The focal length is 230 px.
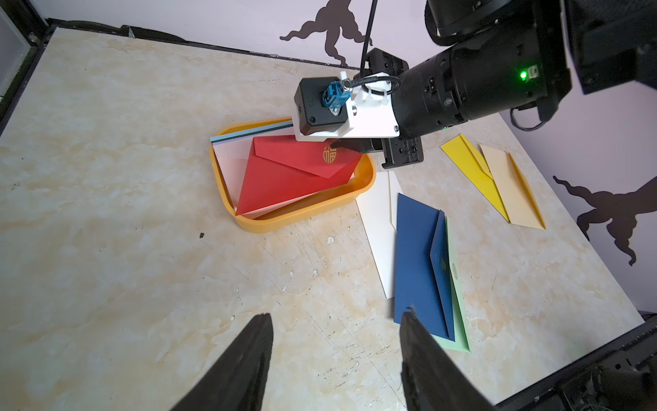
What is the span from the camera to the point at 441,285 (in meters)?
0.385

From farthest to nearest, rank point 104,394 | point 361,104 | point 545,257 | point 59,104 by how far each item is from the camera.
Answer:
point 545,257 → point 59,104 → point 104,394 → point 361,104

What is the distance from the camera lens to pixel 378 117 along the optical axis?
0.690ft

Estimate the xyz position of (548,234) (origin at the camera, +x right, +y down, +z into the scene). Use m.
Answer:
(0.505, 0.083, 0.534)

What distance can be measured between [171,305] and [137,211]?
0.440ft

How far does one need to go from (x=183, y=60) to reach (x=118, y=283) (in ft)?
1.351

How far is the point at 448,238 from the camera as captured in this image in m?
0.437

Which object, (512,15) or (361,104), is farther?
(361,104)

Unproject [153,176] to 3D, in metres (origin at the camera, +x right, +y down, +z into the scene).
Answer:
(-0.268, -0.029, 0.347)

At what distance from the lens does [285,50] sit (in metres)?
0.590

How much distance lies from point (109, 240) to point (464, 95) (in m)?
0.423

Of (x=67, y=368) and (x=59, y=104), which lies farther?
(x=59, y=104)

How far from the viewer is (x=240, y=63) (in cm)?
51.4

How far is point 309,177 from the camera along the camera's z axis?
1.104ft

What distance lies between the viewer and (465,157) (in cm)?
58.7

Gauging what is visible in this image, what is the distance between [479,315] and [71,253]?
1.945 ft

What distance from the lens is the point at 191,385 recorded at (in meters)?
0.253
